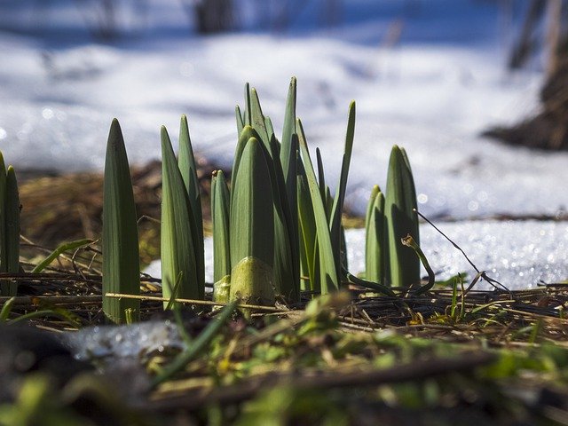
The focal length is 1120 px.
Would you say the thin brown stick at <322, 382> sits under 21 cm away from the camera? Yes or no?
No.
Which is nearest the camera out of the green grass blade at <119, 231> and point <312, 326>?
Point <312, 326>.
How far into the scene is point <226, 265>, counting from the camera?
54.9 cm.
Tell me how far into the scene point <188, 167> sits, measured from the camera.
55.3 cm.
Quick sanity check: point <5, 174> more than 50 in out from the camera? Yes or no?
No.
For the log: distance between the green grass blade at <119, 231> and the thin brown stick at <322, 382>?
18.8 cm.
